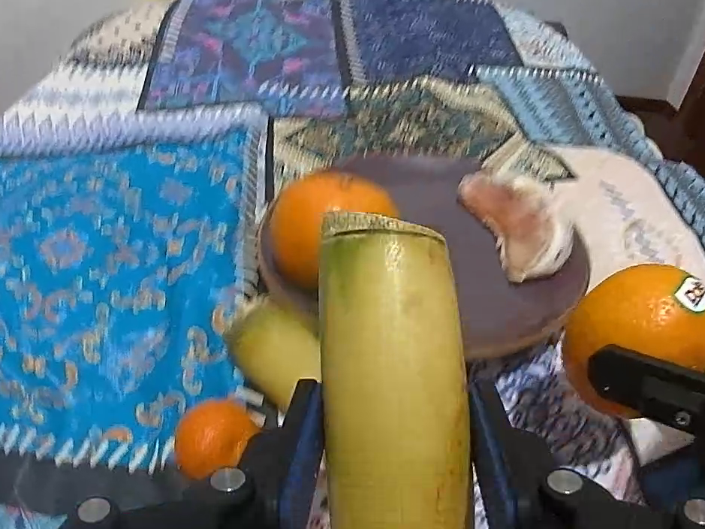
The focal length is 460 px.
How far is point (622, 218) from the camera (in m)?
0.326
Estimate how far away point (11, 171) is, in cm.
26.7
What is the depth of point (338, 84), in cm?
43.2
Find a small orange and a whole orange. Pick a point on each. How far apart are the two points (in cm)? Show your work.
Small orange: at (216, 430), depth: about 15.8 cm
Whole orange: at (295, 223), depth: about 21.6 cm
Offset in the image plane: about 8.5 cm
Depth offset = 21.6 - 15.8 = 5.8 cm
Total distance = sqrt(offset in the image plane^2 + depth offset^2) = sqrt(8.5^2 + 5.8^2) = 10.3 cm
